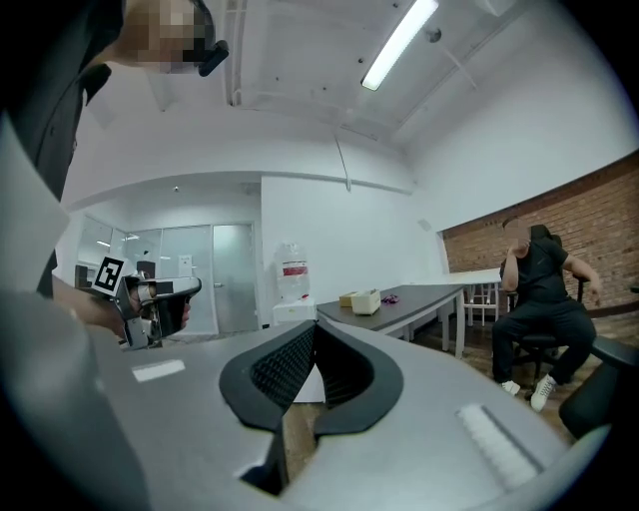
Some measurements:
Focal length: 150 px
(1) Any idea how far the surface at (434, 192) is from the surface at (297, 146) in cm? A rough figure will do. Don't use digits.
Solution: Two hundred thirteen centimetres
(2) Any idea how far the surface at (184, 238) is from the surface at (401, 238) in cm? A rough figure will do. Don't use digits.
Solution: Four hundred nineteen centimetres
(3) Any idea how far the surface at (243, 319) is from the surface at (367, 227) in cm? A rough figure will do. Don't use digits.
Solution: Three hundred centimetres
